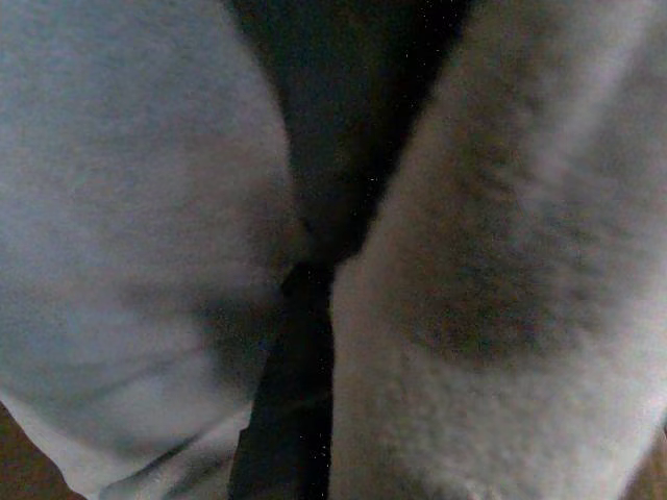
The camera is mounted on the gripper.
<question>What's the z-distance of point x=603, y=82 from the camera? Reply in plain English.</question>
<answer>1.9 inches, roughly.</answer>
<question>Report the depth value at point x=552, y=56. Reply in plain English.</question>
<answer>Point x=552, y=56 sits about 1.9 inches away.</answer>
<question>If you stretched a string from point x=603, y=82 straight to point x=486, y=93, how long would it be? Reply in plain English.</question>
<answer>I get 0.5 inches.</answer>
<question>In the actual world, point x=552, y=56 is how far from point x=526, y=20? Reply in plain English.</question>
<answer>Straight line: 0.2 inches.</answer>
